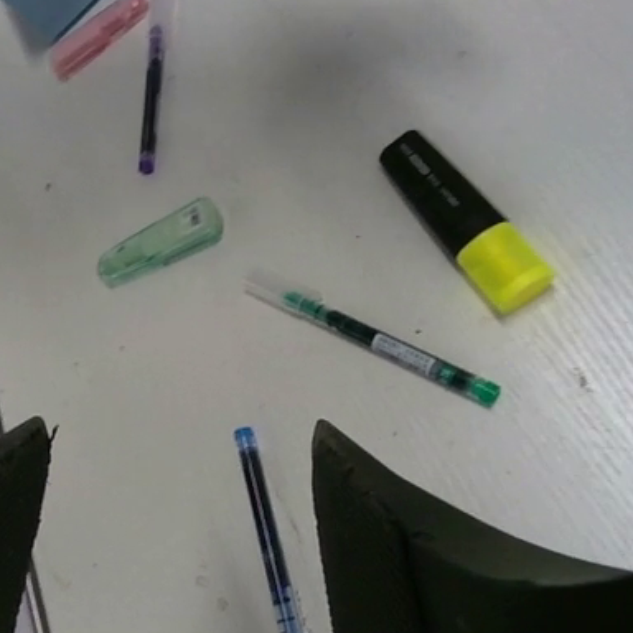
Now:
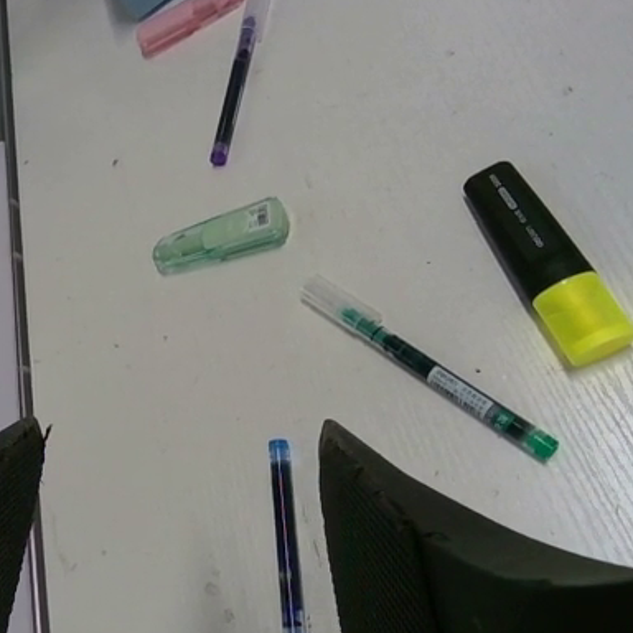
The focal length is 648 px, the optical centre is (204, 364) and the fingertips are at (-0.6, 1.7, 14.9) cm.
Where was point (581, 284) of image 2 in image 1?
[497, 234]
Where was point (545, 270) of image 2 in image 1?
[463, 227]
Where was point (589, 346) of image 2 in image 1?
[514, 292]
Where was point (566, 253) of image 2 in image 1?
[480, 208]
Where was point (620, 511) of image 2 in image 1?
[565, 441]
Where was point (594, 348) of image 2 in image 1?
[519, 293]
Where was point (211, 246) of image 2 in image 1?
[152, 253]
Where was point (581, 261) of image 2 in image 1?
[494, 213]
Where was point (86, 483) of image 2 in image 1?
[68, 501]
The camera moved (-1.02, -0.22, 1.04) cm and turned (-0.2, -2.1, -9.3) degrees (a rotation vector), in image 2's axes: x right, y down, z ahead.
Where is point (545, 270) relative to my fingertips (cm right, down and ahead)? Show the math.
In image 1: (463, 227)
Lens distortion: small
Without the rotation = (463, 227) rotated by (0.2, 2.1, 9.3) degrees = (510, 269)
Shift in x = 510 - 545 = -35 px
Pixels from centre = 510 - 204 = 306 px
Depth = (focal length × move right - pixels from centre × move ahead) / shift = (648 × (-1.02) - 306 × 1.04) / (-35) = (-660.96 - 318.24) / (-35) = -979.2 / (-35) = 28.0 cm
Right of the camera ≈ 14.9 cm
Down from the camera ≈ -4.1 cm
From the fingertips = (right, down, depth) - fingertips = (14.9, -4.1, 28.0) - (-0.6, 1.7, 14.9) = (15.5, -5.8, 13.1) cm
Is that point where the fingertips would close? no
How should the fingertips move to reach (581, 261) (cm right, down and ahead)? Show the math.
In image 1: (494, 213)
Lens distortion: small
Without the rotation = (494, 213) rotated by (0.2, 2.1, 9.3) degrees = (544, 260)
Shift in x = 544 - 581 = -37 px
Pixels from centre = 544 - 204 = 340 px
Depth = (focal length × move right - pixels from centre × move ahead) / shift = (648 × (-1.02) - 340 × 1.04) / (-37) = (-660.96 - 353.6) / (-37) = -1014.56 / (-37) = 27.4 cm
Right of the camera = (x - centre x) × depth / focal length = (581 - 204) × 27.4 / 648 = 15.9 cm
Down from the camera = (y - centre y) × depth / focal length = (261 - 364) × 27.4 / 648 = -4.4 cm
From the fingertips = (right, down, depth) - fingertips = (15.9, -4.4, 27.4) - (-0.6, 1.7, 14.9) = (16.5, -6.1, 12.5) cm
Is that point where the fingertips would close? no
